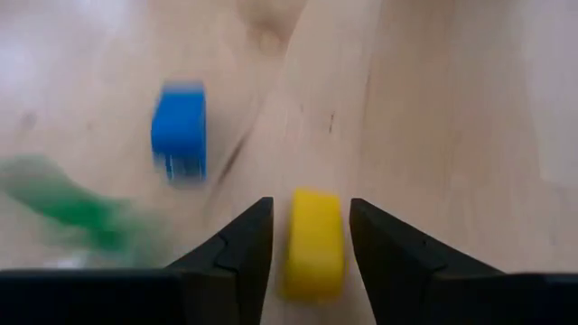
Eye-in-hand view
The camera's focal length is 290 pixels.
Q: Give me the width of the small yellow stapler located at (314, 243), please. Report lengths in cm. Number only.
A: 1.9
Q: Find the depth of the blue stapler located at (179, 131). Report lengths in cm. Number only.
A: 10.9
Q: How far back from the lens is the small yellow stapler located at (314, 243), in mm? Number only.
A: 94
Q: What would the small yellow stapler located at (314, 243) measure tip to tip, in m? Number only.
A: 0.040
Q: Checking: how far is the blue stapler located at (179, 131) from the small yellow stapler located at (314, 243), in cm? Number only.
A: 6.4
